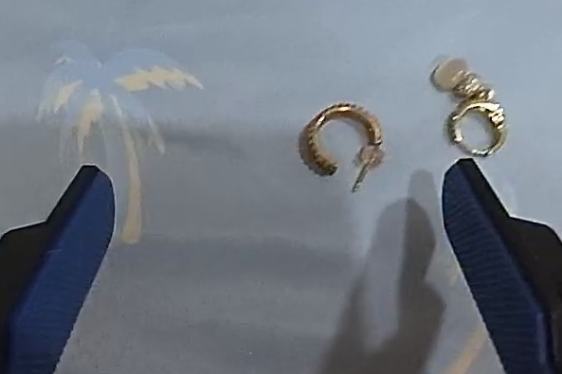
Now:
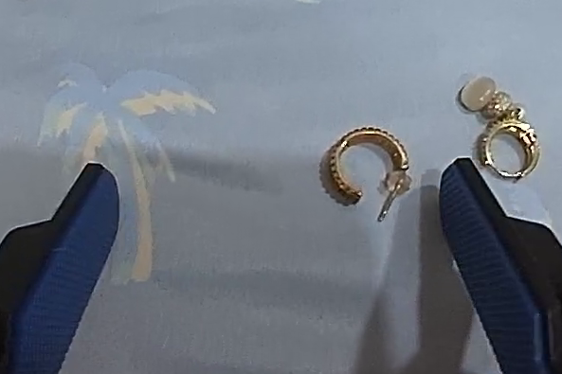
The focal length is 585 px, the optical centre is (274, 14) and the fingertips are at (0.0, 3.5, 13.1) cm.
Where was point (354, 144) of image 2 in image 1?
[332, 119]
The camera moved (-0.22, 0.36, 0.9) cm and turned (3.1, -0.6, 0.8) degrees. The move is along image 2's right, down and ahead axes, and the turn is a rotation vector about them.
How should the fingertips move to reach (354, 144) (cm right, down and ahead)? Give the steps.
Match in image 1: (332, 119)
Lens distortion: too large to triangulate
Depth ≈ 13.2 cm
Right of the camera = (x - centre x) * depth / focal length = (354 - 274) * 13.2 / 585 = 1.8 cm
Down from the camera = (y - centre y) * depth / focal length = (144 - 14) * 13.2 / 585 = 2.9 cm
From the fingertips = (right, down, depth) - fingertips = (1.8, 2.9, 13.2) - (0.0, 3.5, 13.1) = (1.8, -0.6, 0.1) cm
Would closing now pinch that exact spot? yes
